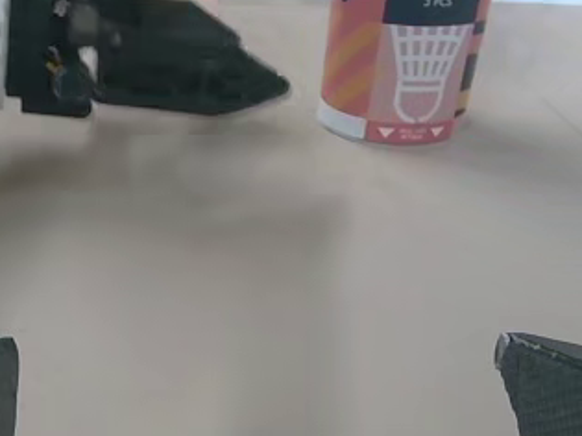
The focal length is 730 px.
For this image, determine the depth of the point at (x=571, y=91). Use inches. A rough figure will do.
Close to 17 in.
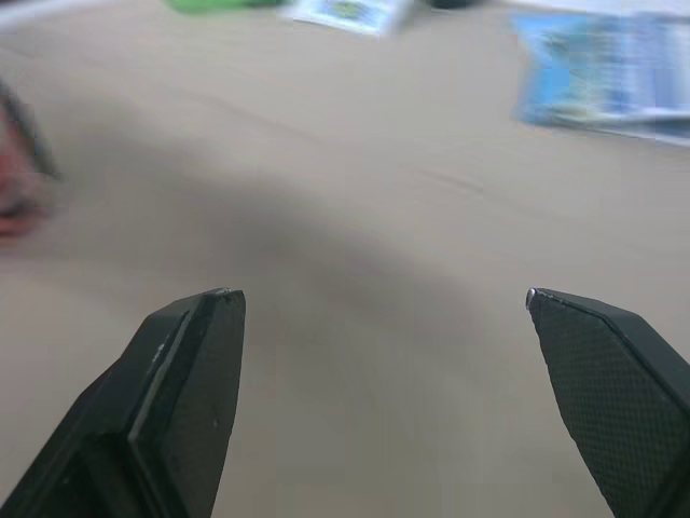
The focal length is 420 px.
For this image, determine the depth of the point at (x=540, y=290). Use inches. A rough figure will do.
Close to 4 in.
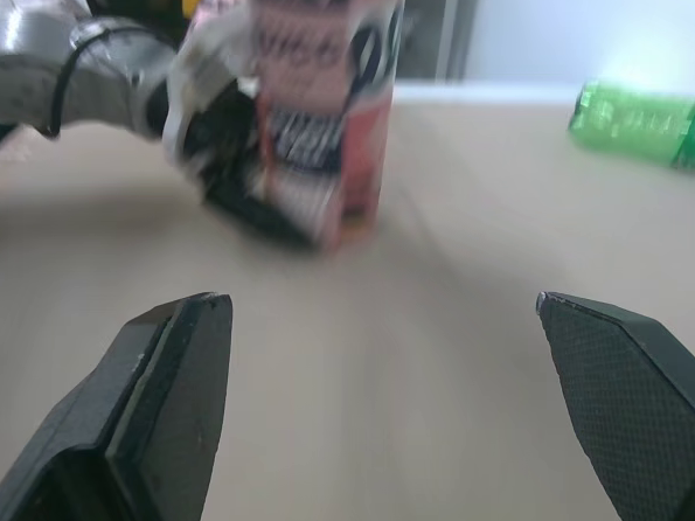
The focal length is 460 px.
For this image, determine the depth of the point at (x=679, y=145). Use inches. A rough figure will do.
Close to 17 in.
